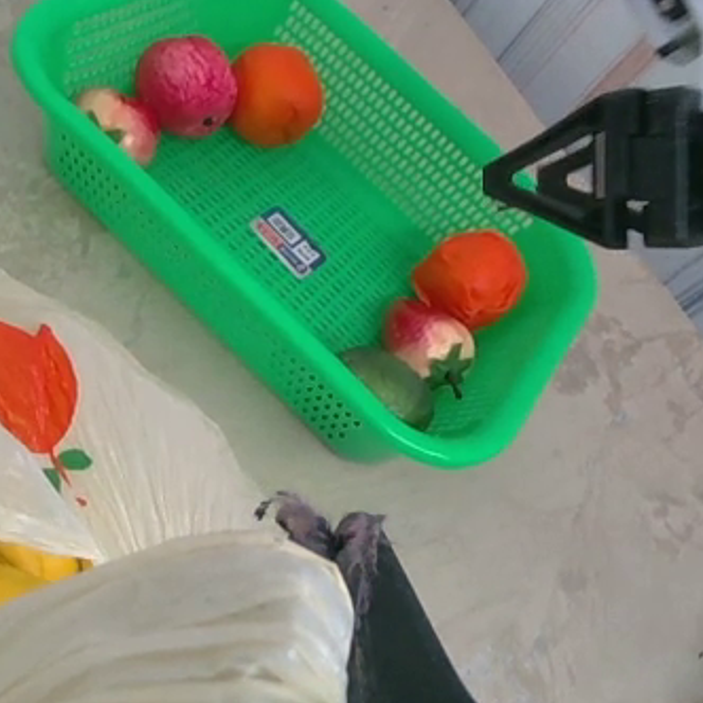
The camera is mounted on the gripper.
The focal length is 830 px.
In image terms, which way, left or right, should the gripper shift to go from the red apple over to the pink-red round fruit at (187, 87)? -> left
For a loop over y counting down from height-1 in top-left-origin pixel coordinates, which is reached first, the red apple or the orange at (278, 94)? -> the red apple
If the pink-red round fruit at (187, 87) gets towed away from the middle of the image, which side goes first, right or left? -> left
